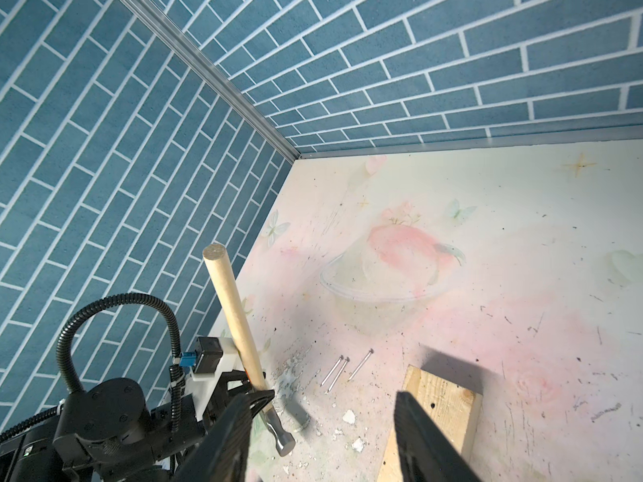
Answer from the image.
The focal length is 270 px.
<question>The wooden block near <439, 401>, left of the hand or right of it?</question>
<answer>Right</answer>
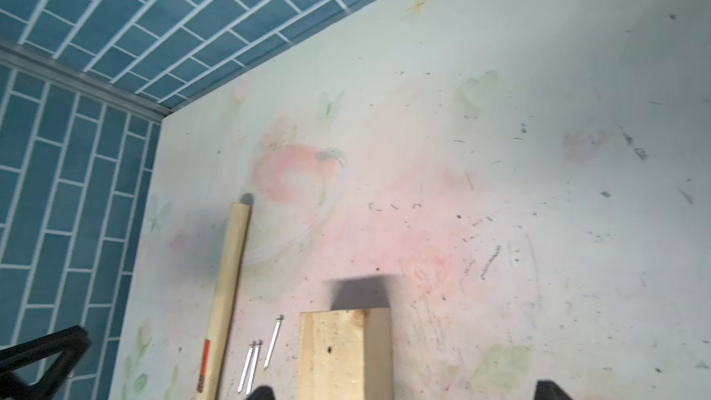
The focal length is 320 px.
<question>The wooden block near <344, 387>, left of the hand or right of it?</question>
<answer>Left</answer>
